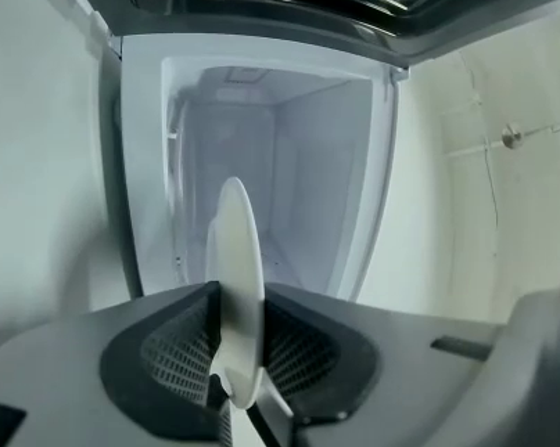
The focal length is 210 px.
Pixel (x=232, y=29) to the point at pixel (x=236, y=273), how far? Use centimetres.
14.8
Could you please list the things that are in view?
In view are a gripper with dark pads, a thin white object between them, an open pale compartment, and a light wall with a small round metallic fitting.
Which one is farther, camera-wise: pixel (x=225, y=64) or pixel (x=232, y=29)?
pixel (x=225, y=64)
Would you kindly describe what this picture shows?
A gripper with dark textured pads holds a thin white object in front of an open, pale box-like compartment that looks empty.
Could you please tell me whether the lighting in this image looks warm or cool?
The lighting looks cool overall, with a pale bluish-green tint.
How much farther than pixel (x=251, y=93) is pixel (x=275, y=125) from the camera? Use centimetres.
7.2
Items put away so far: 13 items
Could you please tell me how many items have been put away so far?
So far, 13 items have been put away.
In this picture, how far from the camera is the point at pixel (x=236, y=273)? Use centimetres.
10.5
